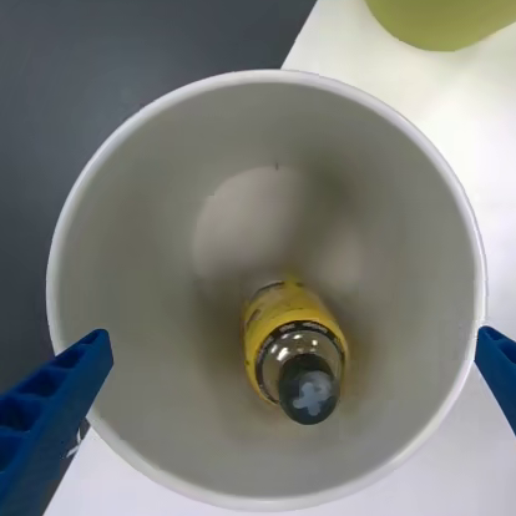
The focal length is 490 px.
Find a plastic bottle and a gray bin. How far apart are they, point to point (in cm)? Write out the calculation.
Plastic bottle: pixel (298, 369), depth ~ 26.0 cm
Gray bin: pixel (125, 177), depth ~ 26.5 cm
Difference across the image ~ 13.9 cm
Depth difference = 26.5 - 26.0 = 0.5 cm
Straight-line distance = sqrt(difference across the image**2 + depth difference**2) = sqrt(13.9**2 + 0.5**2) = 13.9 cm
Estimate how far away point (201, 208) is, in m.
0.432
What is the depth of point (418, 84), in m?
0.468
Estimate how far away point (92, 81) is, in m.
0.458
